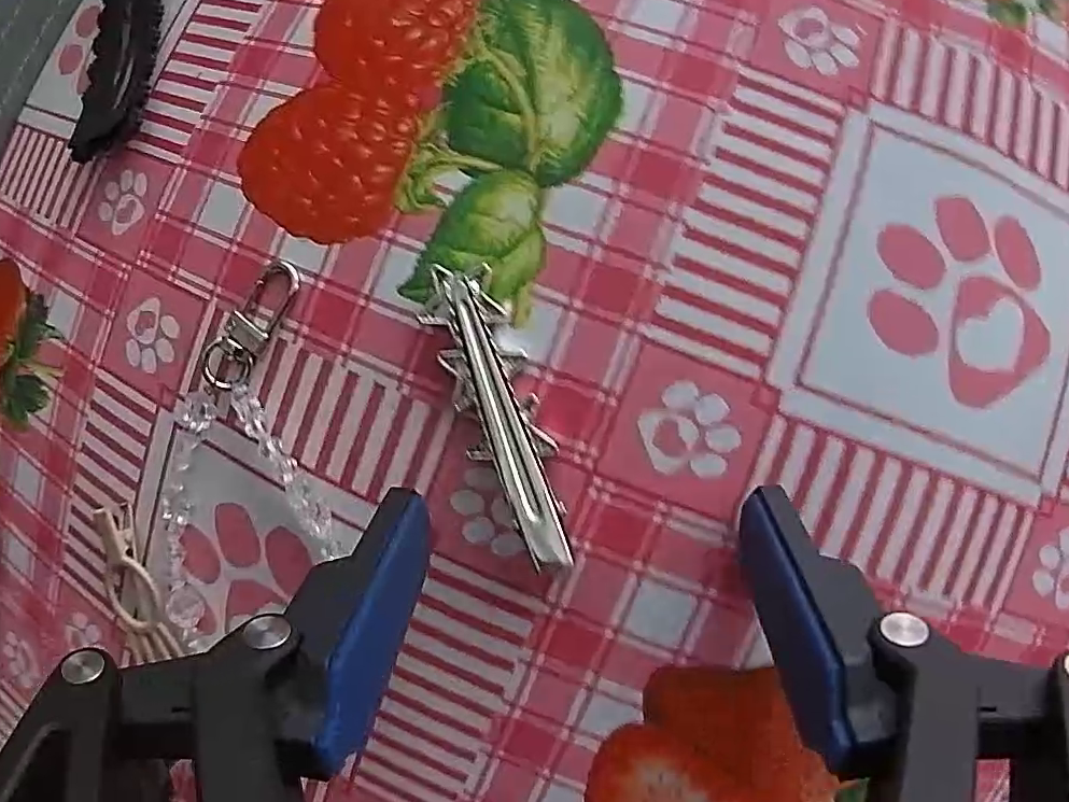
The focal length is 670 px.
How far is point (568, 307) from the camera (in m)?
0.133
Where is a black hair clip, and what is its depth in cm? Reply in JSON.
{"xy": [129, 20], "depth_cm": 15.0}
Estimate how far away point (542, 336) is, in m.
0.133
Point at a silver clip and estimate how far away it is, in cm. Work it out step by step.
Location: (519, 448)
Opposite edges: (445, 268), (557, 571)
Span in pixels = √((557 - 445)² + (571 - 268)²) = 323 px
Real span ≈ 6.3 cm
Distance from the camera = focal length · real span / span in pixels = 670 · 6.3 / 323 = 13.1 cm
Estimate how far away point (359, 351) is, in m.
0.136
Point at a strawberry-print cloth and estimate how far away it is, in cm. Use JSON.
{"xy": [913, 229], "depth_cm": 12.9}
